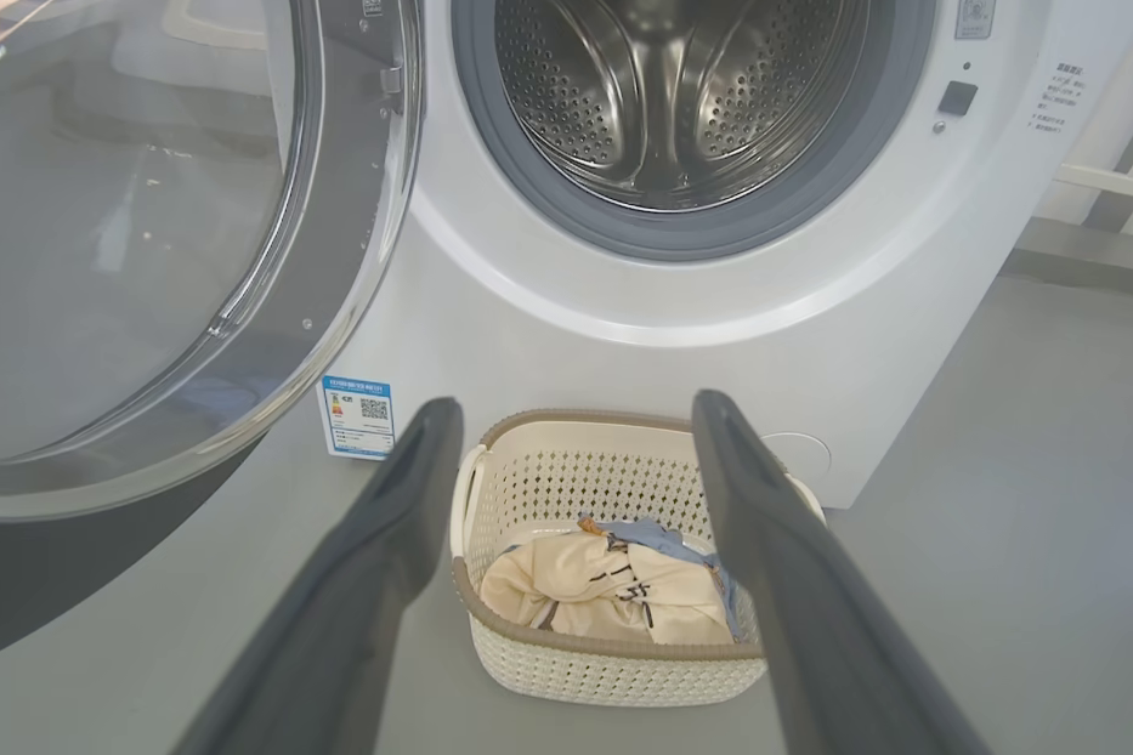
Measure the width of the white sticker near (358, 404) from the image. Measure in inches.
about 2.5 inches
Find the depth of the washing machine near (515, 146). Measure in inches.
about 18.2 inches
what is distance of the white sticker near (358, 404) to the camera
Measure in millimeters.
about 564 millimeters
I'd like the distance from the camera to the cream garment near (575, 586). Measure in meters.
about 0.472 meters
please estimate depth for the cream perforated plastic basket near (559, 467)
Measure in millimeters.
about 581 millimeters
